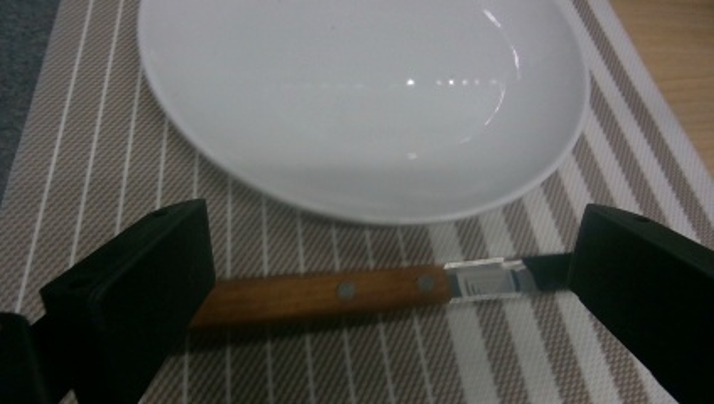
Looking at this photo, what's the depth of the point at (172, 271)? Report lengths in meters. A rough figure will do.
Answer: 0.07 m
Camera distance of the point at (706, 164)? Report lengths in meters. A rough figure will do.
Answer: 0.18 m
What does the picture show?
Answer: A robot gripper's black fingers are over a striped mat holding a white dish and a wooden-handled utensil.
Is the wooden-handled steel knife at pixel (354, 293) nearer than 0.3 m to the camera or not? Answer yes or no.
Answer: Yes
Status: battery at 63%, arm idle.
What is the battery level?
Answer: 63%
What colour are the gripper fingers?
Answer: Black
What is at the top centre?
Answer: A white oval plate or dish
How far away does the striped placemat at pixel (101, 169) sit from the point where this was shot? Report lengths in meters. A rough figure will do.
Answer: 0.14 m
